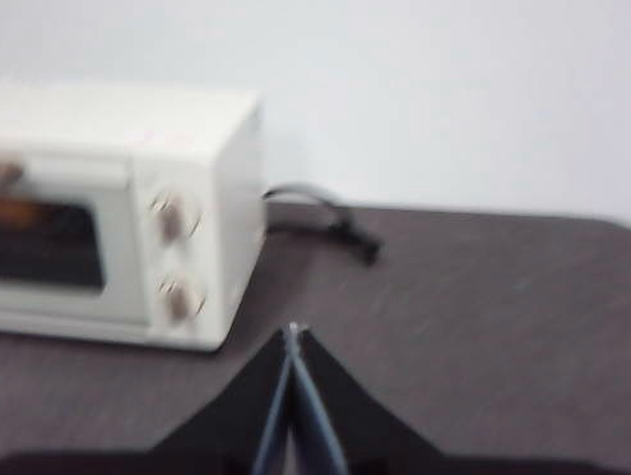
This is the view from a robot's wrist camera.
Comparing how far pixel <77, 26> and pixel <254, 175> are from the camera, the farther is pixel <77, 26>.
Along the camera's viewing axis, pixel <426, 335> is 0.568 meters out.
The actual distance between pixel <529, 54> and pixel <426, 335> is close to 0.397 meters.
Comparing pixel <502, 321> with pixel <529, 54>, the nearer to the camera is pixel <502, 321>.
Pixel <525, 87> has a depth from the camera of 0.749 meters.
